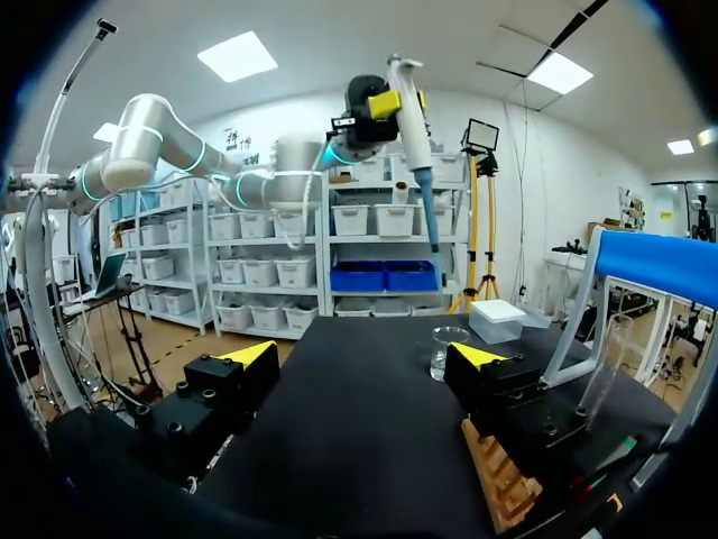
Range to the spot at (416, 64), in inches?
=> ~6.9 inches
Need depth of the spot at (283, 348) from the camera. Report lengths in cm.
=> ~189.1 centimeters
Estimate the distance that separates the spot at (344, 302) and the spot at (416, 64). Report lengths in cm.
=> ~203.0 centimeters
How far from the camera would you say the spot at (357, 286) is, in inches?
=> ~70.7 inches
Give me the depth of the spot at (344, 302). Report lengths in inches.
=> ~83.1 inches
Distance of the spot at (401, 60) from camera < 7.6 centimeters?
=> nope
